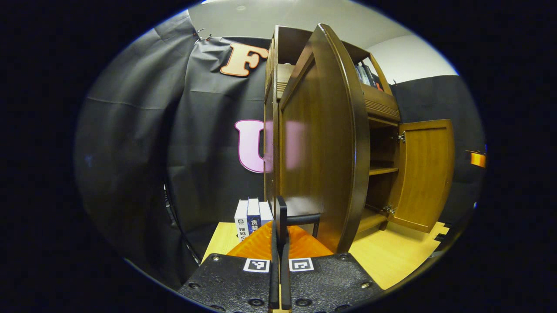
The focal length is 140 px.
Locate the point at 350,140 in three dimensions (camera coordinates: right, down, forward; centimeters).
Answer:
(5.6, -1.6, 9.5)

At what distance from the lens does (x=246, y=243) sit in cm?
9.4

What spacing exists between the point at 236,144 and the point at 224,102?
0.796 feet

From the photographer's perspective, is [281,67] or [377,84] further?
[377,84]

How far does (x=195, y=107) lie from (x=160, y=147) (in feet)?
0.85

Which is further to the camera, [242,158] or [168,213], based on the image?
[242,158]

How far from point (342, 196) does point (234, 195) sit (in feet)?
2.13

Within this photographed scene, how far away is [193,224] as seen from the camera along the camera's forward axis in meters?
0.50

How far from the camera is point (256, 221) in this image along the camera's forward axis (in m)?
0.35

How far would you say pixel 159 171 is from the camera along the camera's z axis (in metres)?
0.37

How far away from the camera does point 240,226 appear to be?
1.149 ft

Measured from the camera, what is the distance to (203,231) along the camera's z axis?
538 mm

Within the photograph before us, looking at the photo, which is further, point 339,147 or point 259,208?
point 259,208

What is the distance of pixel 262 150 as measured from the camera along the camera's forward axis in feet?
2.24

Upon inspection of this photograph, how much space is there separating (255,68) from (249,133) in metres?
0.44

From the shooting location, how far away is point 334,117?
115mm

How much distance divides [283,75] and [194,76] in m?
0.46

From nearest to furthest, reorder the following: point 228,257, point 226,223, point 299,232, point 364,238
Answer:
point 228,257, point 299,232, point 364,238, point 226,223

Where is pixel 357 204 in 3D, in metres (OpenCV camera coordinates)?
(0.063, 0.041, 0.093)

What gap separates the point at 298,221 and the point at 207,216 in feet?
2.06

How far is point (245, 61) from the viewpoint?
1.931 feet

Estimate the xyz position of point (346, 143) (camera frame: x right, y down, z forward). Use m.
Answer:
(0.055, -0.014, 0.101)

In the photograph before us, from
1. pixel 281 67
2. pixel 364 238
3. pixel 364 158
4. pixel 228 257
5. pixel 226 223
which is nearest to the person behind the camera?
pixel 228 257
